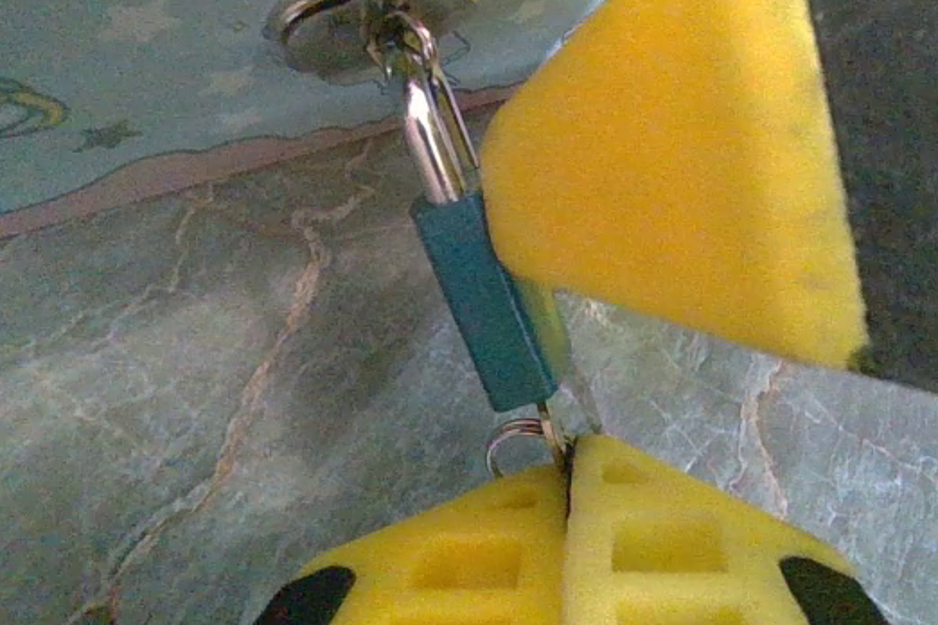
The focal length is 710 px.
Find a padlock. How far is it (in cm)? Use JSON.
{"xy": [509, 324], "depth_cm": 8.1}
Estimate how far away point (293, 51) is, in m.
0.076
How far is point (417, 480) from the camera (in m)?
0.106
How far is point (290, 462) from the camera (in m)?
0.097
